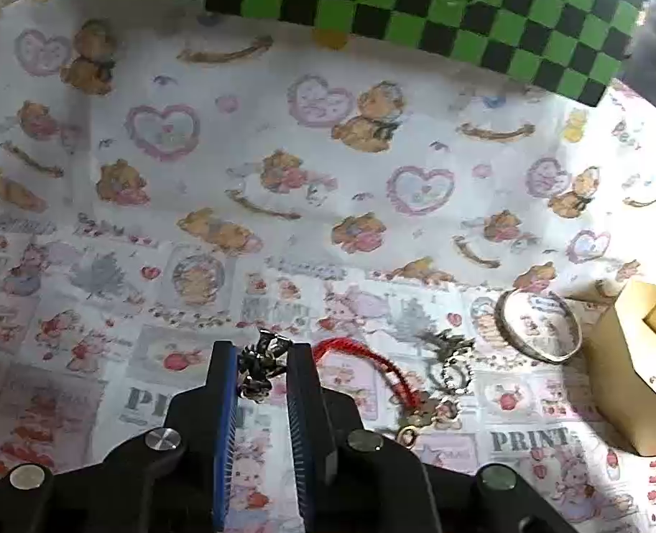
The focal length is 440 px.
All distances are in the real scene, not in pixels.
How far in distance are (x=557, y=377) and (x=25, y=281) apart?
1.018 ft

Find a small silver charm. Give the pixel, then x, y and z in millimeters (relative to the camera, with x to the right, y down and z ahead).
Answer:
(264,360), at (-17, 27, 121)

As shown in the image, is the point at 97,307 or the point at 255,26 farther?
the point at 97,307

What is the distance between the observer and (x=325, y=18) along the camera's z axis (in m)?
0.14

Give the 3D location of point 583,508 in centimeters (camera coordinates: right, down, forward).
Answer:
(13.9, 12.6, 17.8)

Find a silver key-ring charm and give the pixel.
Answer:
[448, 357]

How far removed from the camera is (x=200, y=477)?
0.237 feet

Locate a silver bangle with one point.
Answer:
[539,325]

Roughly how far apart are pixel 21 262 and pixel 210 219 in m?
0.11

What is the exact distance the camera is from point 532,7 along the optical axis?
0.13 m

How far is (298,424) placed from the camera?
0.09 metres

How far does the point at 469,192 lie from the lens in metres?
0.23

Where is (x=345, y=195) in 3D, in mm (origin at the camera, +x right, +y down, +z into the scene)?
(9, -36, 223)

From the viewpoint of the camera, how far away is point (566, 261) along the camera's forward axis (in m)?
0.27

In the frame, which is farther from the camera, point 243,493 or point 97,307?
point 97,307

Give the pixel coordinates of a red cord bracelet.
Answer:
[366, 371]

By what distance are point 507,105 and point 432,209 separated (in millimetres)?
70

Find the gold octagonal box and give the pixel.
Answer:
(647, 357)

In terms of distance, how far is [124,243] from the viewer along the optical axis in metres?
0.23

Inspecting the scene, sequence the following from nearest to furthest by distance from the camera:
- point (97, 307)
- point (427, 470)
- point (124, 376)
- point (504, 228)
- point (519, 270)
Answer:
point (427, 470), point (124, 376), point (97, 307), point (504, 228), point (519, 270)

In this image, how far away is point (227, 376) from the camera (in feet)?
0.33

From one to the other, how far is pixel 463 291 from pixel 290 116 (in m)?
0.15
